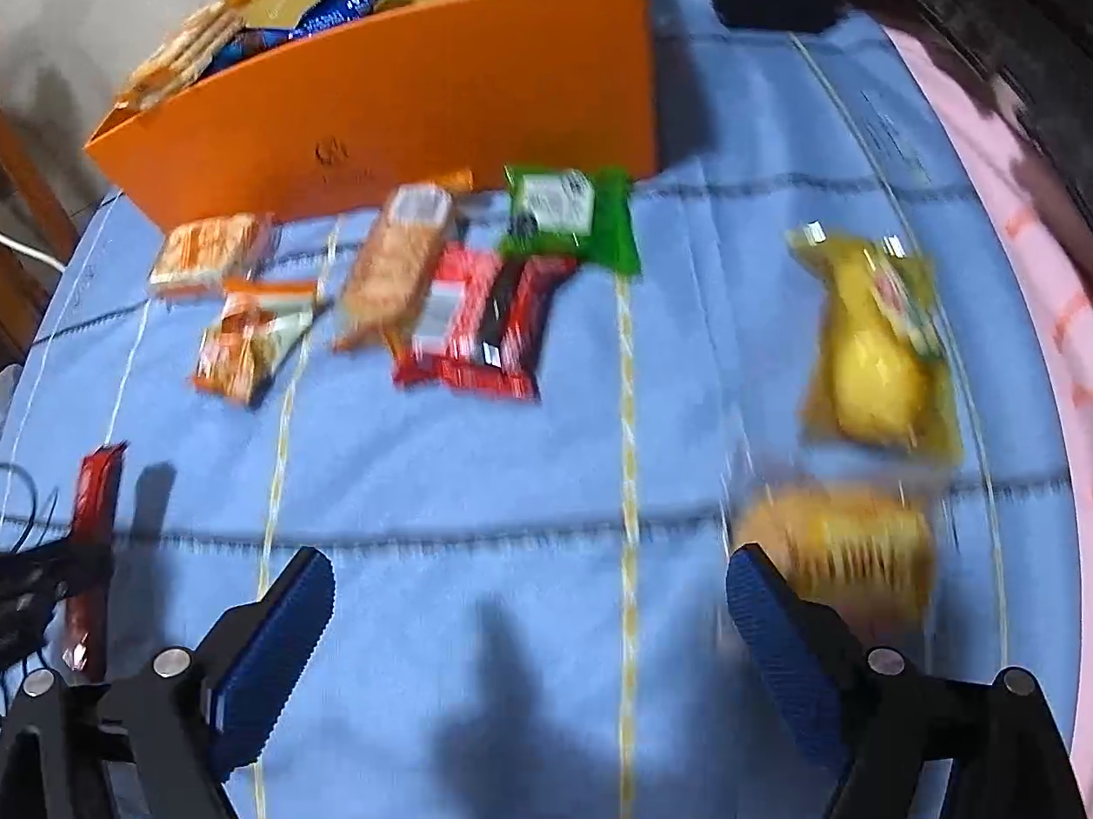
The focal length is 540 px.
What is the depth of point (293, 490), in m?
0.223
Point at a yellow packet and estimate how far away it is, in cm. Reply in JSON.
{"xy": [879, 387], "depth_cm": 15.6}
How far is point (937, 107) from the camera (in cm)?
24.4
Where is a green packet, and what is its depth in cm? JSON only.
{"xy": [561, 210], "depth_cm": 22.5}
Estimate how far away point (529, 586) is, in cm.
18.8
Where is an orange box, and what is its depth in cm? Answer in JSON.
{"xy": [541, 73], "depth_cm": 19.9}
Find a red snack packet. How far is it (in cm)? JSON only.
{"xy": [478, 332], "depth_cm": 21.1}
